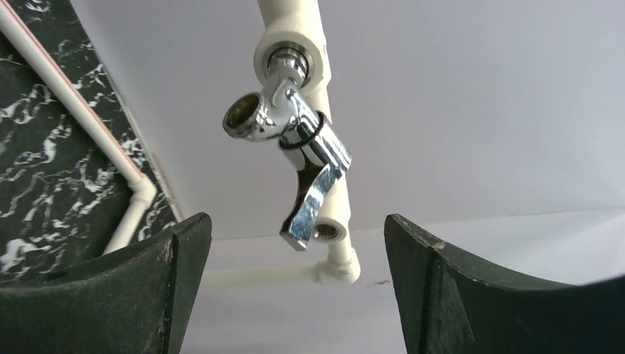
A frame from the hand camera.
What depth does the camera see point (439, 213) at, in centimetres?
about 70.1 centimetres

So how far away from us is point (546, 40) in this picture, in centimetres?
about 50.6 centimetres

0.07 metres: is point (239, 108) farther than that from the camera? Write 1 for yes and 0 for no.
1

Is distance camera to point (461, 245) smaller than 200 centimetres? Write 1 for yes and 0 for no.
1

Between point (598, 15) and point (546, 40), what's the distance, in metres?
about 0.071 metres

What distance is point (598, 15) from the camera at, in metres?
about 0.484 metres

